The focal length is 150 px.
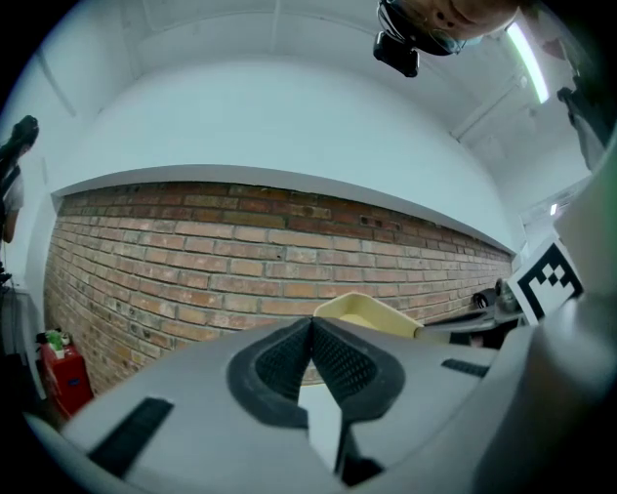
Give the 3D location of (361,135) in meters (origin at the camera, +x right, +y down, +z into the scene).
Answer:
(0.237, -0.501, 0.545)

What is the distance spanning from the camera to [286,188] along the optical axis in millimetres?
549

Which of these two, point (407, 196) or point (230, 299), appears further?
point (407, 196)

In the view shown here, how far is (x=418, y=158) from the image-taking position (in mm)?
618

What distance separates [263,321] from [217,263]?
23.9 cm

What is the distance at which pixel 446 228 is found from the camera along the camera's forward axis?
2.372ft

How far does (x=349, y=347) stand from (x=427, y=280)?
2.514 feet

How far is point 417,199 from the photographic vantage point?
1.683 feet

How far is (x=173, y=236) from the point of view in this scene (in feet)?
1.376

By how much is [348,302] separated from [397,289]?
0.465 meters

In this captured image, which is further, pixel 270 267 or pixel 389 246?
pixel 389 246

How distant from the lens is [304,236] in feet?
1.698

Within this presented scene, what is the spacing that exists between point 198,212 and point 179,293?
0.291 m

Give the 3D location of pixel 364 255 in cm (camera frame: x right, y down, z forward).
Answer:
(21.7, 3.2, 54.8)

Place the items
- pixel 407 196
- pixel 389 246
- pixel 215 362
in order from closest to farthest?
pixel 215 362, pixel 407 196, pixel 389 246

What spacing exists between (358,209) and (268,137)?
44.5cm

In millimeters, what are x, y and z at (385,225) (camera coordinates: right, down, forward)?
(340, -98, 608)

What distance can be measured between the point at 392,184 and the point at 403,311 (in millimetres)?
521

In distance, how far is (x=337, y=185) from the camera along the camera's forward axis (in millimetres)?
469

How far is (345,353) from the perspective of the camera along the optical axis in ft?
0.231

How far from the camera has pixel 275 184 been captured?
474 mm

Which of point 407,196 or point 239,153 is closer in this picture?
point 239,153

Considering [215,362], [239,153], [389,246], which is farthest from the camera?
[389,246]
